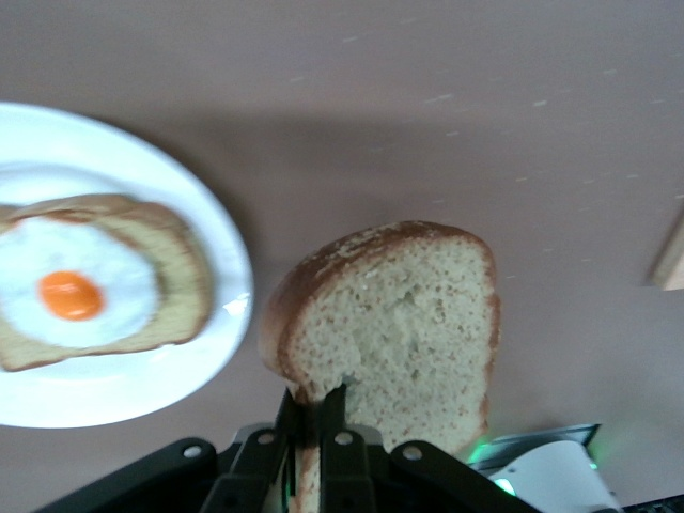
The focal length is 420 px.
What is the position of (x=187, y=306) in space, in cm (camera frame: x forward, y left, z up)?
(26.3, 10.0, -3.1)

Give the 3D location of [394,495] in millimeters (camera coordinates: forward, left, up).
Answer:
(107, -13, -62)

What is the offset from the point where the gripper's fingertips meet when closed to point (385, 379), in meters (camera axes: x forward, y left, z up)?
(0.002, -0.027, 0.011)

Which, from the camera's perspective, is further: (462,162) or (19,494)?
(19,494)

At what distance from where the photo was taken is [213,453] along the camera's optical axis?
11.4 cm

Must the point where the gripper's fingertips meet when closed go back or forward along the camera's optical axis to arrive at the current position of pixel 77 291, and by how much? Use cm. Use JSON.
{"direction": "forward", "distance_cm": 6.5}

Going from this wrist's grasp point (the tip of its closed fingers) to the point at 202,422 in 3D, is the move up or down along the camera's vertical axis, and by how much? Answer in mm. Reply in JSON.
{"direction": "down", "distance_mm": 90}

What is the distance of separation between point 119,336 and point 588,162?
14.54 inches

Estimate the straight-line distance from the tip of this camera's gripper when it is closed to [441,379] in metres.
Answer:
0.056

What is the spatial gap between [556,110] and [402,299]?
0.766 feet

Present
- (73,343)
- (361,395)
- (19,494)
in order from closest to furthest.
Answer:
(361,395) < (73,343) < (19,494)

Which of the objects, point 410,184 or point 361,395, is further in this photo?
point 410,184

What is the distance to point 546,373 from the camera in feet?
1.541

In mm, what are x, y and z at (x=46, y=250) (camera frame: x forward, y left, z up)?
(218, 159, 4)

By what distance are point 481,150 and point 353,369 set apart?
21.4cm

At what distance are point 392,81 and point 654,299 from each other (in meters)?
0.395

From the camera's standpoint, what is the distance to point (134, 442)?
1.200 feet

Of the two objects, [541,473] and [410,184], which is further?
[541,473]

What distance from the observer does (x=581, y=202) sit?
13.85 inches

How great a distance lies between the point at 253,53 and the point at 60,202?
0.136 m

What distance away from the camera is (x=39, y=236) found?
0.709 ft

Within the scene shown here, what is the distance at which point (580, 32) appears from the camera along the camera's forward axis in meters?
0.276

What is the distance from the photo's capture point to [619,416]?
0.568 m

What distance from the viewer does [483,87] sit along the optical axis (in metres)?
0.278

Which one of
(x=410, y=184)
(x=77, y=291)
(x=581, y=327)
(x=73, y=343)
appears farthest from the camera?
(x=581, y=327)

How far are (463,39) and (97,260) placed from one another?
255 mm

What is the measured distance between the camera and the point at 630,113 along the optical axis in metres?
0.319
